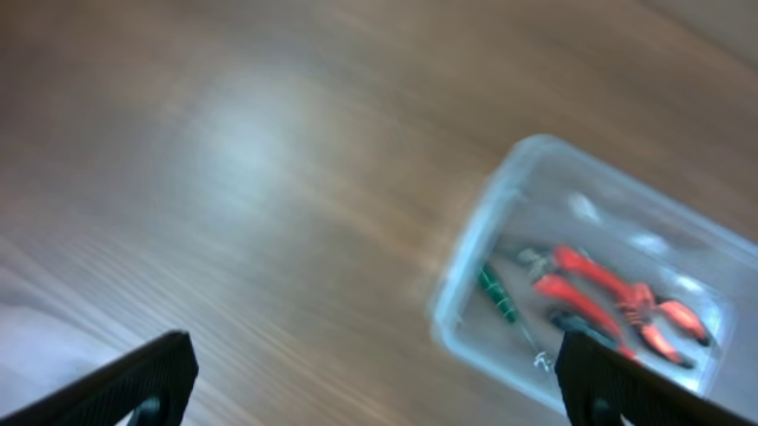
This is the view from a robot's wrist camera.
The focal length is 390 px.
> Does the TCP fall short of the green screwdriver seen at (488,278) after 14 centimetres along its heading?
(A) No
(B) Yes
(B)
> How far off is the container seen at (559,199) from whoever took this picture?
(A) 20 centimetres
(B) 164 centimetres
(C) 81 centimetres
(D) 40 centimetres
(D)
> I need to center on the red pliers. Shift left or right?
(A) right
(B) left
(A)
> How far to go forward till I'm level with the red pliers?
(A) 44 centimetres
(B) 26 centimetres
(C) 129 centimetres
(D) 76 centimetres
(B)
> The container left of the gripper?
(A) No
(B) Yes
(A)
> In order to align with the green screwdriver, should the arm translate left or right?
(A) right
(B) left
(A)
